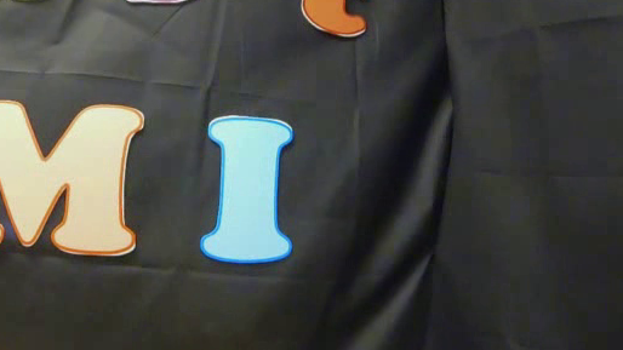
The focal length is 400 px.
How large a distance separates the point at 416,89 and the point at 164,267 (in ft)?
2.468

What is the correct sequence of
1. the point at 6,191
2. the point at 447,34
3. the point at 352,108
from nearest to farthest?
the point at 6,191 < the point at 352,108 < the point at 447,34

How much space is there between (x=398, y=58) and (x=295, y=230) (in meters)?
0.564

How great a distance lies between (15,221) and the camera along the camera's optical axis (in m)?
0.572

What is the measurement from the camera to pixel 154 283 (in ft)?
2.195

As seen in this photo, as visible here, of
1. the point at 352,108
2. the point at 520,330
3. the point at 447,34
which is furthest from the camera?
the point at 447,34

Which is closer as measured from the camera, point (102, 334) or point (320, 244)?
point (102, 334)

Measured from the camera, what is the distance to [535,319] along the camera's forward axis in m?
0.647

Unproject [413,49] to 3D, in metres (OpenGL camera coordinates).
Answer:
(0.281, 0.385, -0.974)

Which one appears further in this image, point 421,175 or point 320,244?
point 421,175

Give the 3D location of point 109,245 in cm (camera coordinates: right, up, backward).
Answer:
(-37.9, -14.6, -65.0)

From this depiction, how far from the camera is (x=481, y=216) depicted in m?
0.832

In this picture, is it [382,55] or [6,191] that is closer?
[6,191]

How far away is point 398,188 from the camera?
0.908m

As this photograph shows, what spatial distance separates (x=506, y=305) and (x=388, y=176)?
423 millimetres

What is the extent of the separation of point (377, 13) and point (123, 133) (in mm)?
736

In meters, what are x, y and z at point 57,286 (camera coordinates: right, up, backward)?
(-0.477, -0.232, -0.592)

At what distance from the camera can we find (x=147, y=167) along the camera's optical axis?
2.318 feet

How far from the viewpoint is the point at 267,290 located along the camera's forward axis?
749mm

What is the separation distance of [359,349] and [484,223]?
1.450ft

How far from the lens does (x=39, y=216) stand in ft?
1.954

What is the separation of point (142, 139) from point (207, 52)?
264 mm

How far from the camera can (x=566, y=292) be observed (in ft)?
2.000
